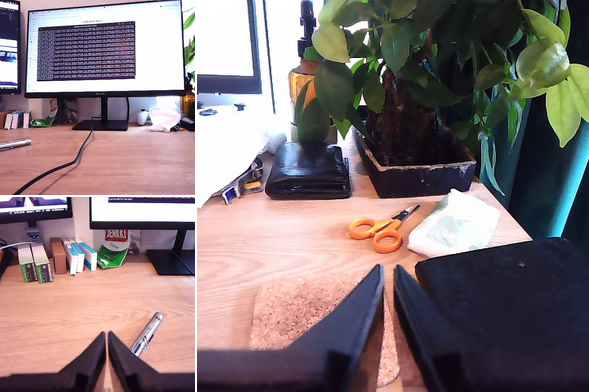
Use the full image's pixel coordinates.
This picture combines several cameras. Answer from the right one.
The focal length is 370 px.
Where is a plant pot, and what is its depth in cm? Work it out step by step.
Location: (413, 167)
Edge pixels: (363, 163), (471, 183)
Size in the image = √((471 − 363)² + (183 − 163)²) = 110 px
Physical size ≈ 13.2 cm
Distance from the camera = focal length × physical size ÷ size in the image = 370 × 13.2 ÷ 110 = 44.4 cm
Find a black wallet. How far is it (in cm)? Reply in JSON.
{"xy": [308, 169], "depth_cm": 42.4}
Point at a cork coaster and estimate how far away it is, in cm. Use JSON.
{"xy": [303, 314], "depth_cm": 26.8}
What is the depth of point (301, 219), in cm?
38.2
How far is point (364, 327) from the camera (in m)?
0.09
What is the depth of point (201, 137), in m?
0.42
